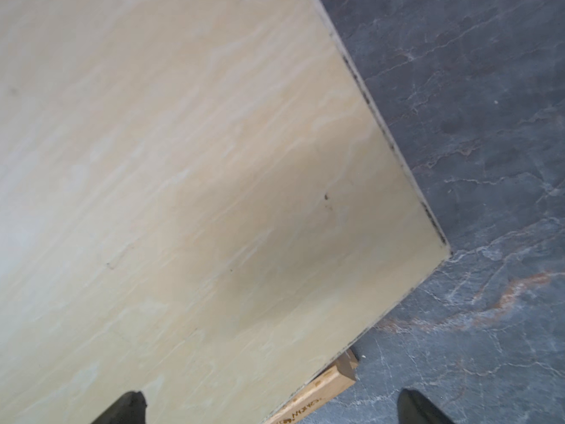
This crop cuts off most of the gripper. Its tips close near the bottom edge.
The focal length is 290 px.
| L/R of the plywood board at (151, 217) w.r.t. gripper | left |
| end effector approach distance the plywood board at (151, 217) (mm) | 46 |
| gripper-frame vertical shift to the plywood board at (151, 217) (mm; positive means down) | -44 |
